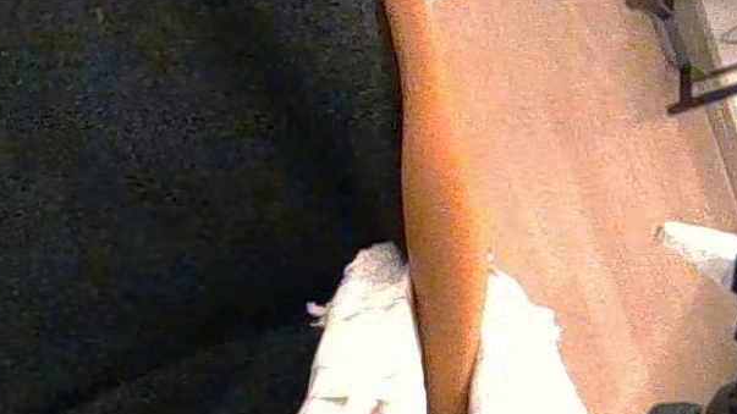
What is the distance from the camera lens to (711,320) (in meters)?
1.885

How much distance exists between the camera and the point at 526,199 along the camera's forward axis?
1504 millimetres

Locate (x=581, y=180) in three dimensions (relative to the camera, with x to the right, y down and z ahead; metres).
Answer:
(0.434, -0.053, 1.659)

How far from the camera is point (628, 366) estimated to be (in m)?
1.571

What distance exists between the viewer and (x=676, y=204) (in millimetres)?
1942

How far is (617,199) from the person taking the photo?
5.716ft

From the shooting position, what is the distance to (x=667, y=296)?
1.770m

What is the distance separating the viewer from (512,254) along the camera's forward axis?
143.0 cm

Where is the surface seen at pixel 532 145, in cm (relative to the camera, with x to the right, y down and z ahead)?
(31.3, -11.6, 156.8)

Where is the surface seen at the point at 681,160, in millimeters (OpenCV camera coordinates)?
(780, -113, 2028)

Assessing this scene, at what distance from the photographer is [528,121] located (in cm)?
158.3

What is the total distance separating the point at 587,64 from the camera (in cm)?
182.1
